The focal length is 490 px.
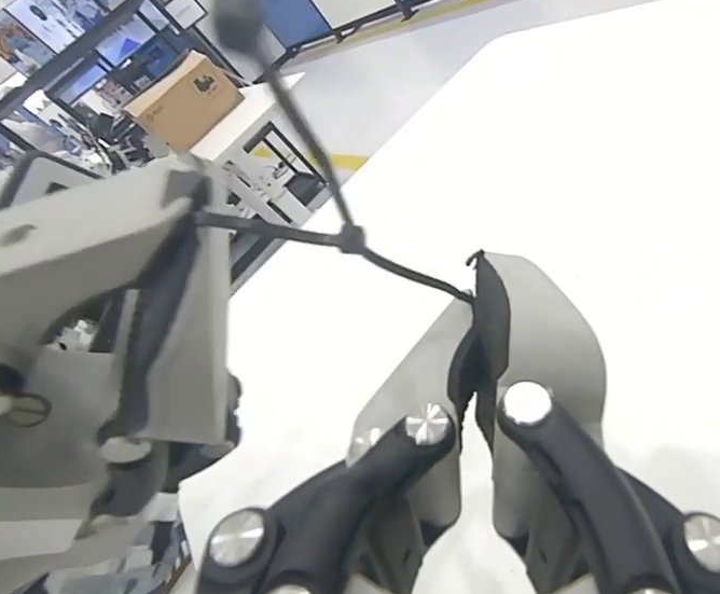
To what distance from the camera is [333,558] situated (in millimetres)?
70

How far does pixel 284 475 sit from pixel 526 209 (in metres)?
0.240

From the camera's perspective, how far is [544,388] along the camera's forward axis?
8.2 cm

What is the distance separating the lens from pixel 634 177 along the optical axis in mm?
270

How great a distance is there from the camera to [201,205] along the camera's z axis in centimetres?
9.8

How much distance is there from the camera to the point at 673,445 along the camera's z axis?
170mm

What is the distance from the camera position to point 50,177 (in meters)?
0.210

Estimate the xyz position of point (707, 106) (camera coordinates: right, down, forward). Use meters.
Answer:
(0.222, -0.126, 0.257)

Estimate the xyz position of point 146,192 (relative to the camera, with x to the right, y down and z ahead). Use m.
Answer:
(-0.034, -0.018, 0.099)

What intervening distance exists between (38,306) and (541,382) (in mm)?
89

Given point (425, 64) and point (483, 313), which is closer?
point (483, 313)

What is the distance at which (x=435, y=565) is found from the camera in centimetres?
22.2

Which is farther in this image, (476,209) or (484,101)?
(484,101)

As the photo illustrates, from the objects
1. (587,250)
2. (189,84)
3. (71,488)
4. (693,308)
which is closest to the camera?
(71,488)

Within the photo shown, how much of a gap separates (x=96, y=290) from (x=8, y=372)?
0.022m

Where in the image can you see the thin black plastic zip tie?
[409,278]

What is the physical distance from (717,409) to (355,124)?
2686mm

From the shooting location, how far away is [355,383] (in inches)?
13.58
